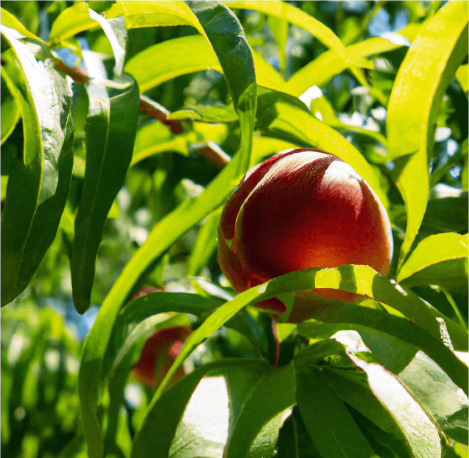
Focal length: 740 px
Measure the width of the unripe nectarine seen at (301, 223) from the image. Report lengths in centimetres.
About 6.2 cm.

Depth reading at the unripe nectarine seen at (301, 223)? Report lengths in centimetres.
About 26.6 cm.

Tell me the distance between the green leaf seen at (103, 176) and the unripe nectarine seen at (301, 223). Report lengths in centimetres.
About 7.3 cm.

